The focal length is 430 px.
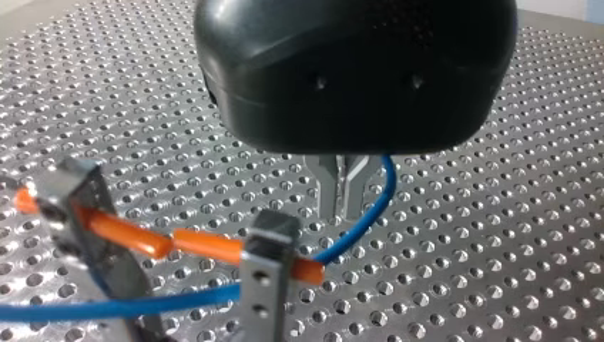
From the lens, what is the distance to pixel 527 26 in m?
0.548

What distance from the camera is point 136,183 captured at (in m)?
0.294

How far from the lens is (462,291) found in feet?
0.815

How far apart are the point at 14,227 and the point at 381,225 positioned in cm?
22.5

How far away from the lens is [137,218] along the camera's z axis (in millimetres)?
270

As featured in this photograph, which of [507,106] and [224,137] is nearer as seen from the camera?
[224,137]

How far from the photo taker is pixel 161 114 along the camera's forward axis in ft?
1.162

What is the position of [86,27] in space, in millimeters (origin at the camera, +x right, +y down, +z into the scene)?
(-232, -165, 457)

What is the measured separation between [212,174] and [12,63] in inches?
9.57

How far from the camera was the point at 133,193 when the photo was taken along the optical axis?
0.286 meters

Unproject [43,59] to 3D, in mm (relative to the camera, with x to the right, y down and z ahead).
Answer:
(-245, -117, 404)

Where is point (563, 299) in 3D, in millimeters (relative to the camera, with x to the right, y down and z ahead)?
(147, 66, 249)

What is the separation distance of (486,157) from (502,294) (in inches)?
5.05

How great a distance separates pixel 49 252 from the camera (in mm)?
247

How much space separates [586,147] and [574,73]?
137mm

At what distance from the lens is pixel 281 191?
11.70 inches

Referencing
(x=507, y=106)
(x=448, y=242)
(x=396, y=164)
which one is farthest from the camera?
(x=507, y=106)

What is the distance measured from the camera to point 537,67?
1.519 feet

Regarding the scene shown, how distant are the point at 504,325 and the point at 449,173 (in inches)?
4.86

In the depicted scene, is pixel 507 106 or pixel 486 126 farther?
pixel 507 106

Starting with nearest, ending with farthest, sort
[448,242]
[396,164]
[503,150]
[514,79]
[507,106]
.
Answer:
[448,242] → [396,164] → [503,150] → [507,106] → [514,79]

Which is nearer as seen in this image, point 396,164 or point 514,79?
point 396,164

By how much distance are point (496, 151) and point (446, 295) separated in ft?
0.509
